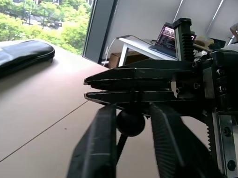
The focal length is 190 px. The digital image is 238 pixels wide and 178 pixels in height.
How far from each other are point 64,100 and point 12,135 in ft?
0.460

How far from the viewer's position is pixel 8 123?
29.4cm

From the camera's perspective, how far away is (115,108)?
10.4 centimetres

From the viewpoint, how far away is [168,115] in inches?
3.17

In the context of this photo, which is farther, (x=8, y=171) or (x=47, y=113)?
(x=47, y=113)

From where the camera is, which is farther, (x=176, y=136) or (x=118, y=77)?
(x=118, y=77)

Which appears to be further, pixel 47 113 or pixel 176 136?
pixel 47 113

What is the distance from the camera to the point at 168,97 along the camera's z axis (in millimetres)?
130

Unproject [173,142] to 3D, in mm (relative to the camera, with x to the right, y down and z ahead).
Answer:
(19, 19, 65)

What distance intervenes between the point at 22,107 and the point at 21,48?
0.642 feet

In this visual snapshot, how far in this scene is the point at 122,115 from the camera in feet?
0.365

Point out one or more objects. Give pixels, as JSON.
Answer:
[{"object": "small black cord bead", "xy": [129, 122]}]

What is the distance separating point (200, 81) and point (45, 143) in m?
0.242

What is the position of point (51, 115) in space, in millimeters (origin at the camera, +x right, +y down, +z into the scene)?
(-126, 50, 343)

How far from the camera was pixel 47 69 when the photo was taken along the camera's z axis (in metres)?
0.517

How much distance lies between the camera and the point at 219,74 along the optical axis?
11.9 cm

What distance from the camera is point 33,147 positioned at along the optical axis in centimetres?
26.6

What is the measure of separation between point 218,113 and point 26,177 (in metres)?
0.226
